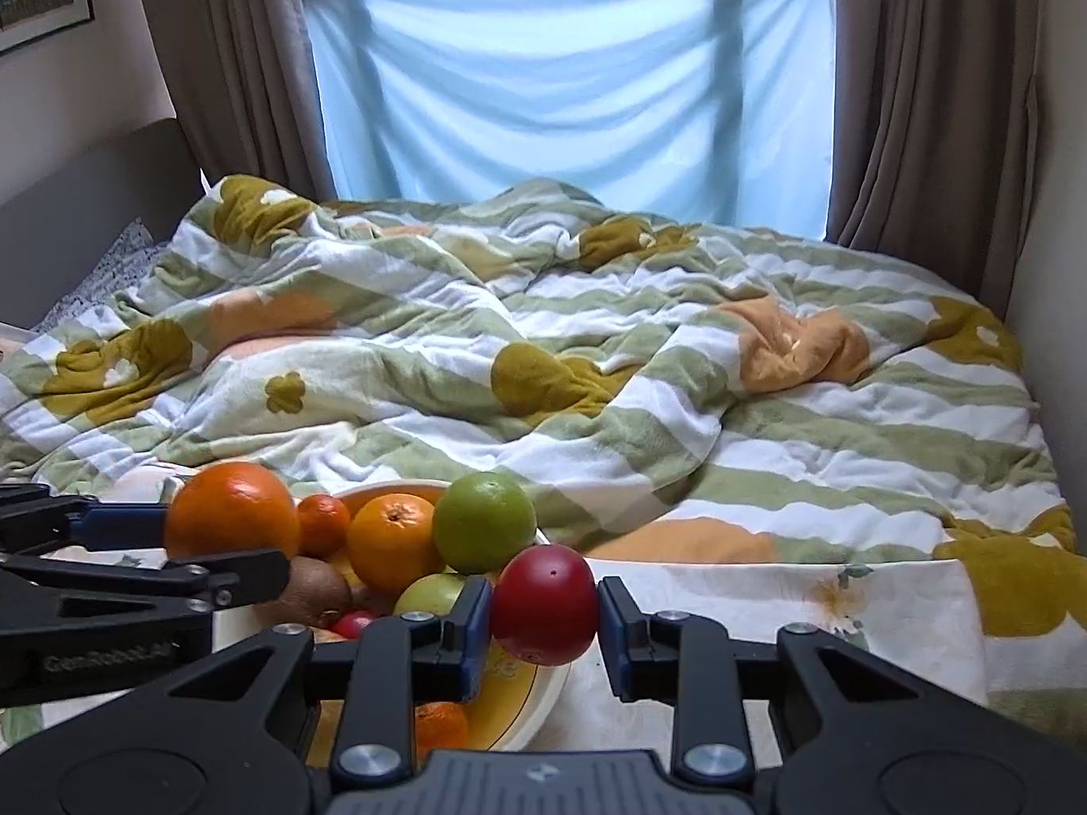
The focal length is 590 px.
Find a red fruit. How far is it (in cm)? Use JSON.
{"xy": [542, 619], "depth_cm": 12.5}
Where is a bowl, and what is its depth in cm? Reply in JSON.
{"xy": [516, 697], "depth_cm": 26.8}
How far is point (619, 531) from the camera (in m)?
0.560
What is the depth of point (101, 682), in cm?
10.1
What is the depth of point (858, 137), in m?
0.958
